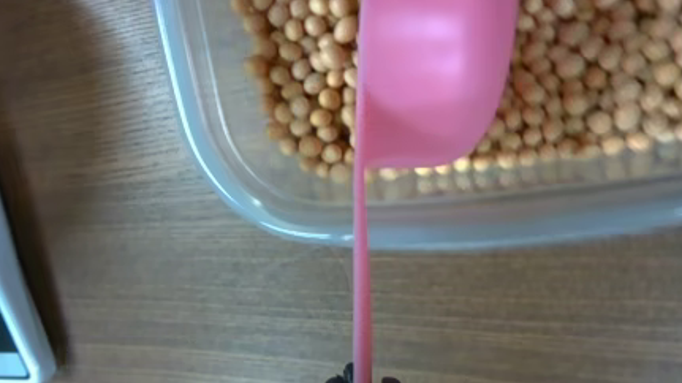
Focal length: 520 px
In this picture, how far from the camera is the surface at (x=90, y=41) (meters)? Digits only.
0.236

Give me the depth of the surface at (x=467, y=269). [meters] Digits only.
0.197

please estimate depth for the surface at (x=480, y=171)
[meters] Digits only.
0.147

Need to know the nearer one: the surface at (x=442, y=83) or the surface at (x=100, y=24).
surface at (x=442, y=83)

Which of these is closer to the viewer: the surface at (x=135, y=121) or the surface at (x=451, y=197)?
surface at (x=451, y=197)

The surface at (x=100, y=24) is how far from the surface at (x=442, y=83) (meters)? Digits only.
0.182

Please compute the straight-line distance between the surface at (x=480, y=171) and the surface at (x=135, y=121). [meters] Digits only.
0.161

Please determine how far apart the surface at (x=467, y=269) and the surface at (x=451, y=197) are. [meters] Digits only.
0.074

